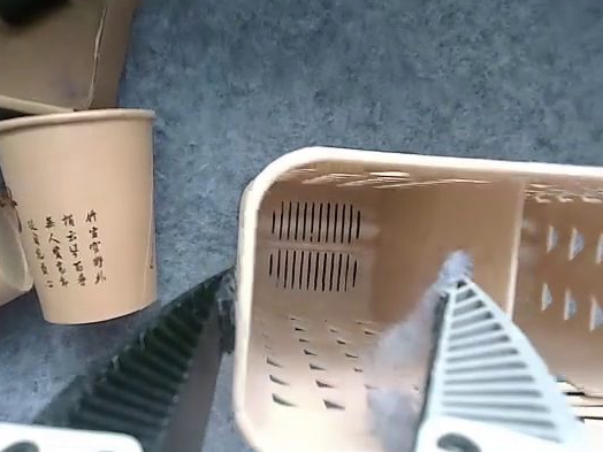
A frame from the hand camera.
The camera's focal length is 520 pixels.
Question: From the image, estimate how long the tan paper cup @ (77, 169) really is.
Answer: 88 mm

